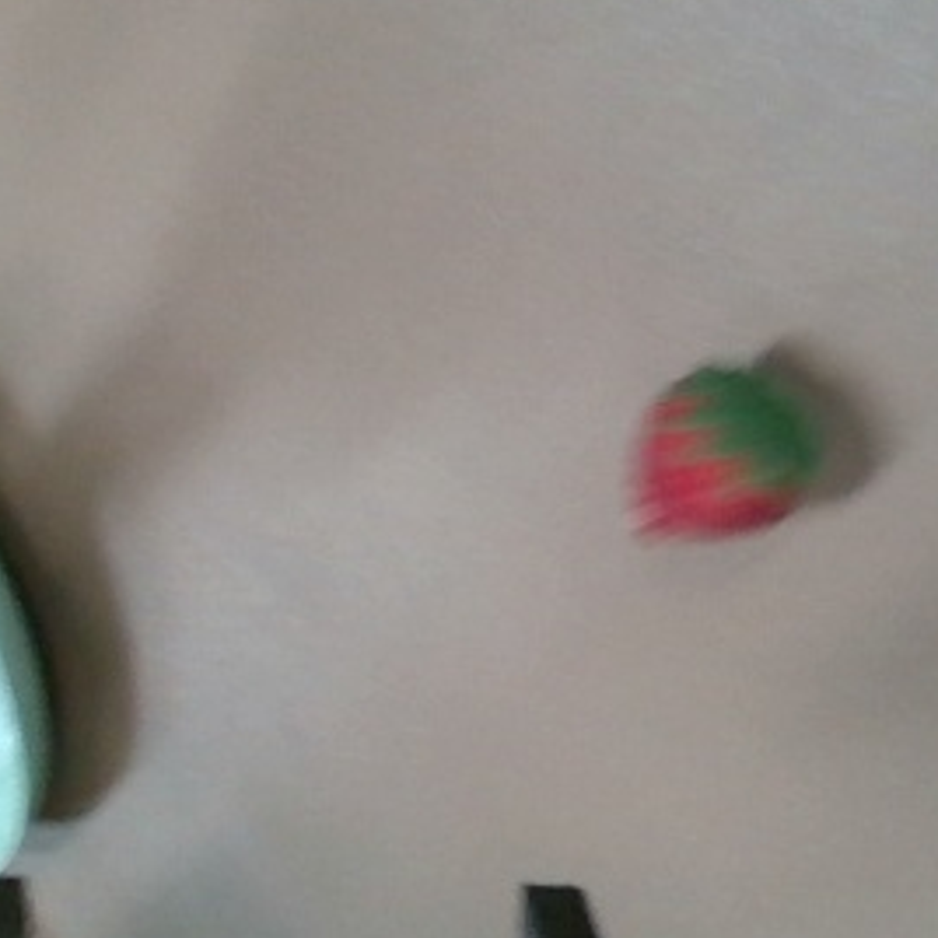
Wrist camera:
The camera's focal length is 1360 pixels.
Q1. Tell me the distance between the camera and the small red strawberry at [729, 449]. Use a full sentence.
A1. The small red strawberry at [729, 449] is at a depth of 260 mm.

Q2. How wide do my fingers need to spread to hold the small red strawberry at [729, 449]? Use a full sentence.
A2. In reality, the small red strawberry at [729, 449] is 34 mm wide.

